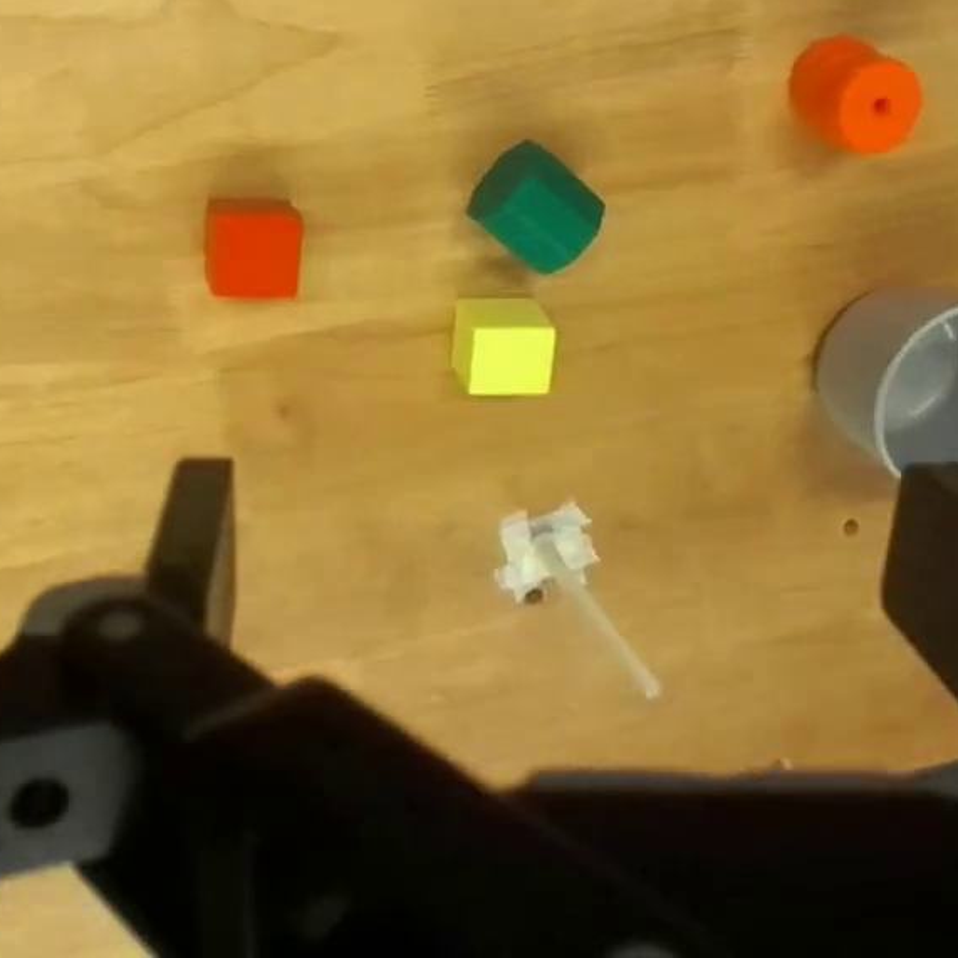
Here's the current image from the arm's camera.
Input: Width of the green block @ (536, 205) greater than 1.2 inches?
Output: Yes.
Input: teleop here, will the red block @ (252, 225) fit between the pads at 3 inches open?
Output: Yes.
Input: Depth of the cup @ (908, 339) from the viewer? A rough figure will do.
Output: Roughly 20 inches.
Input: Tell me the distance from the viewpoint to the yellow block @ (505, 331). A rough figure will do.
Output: Roughly 19 inches.
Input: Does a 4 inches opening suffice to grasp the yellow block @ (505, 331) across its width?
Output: Yes.
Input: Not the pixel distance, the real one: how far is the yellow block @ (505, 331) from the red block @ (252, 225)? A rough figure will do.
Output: Roughly 4 inches.
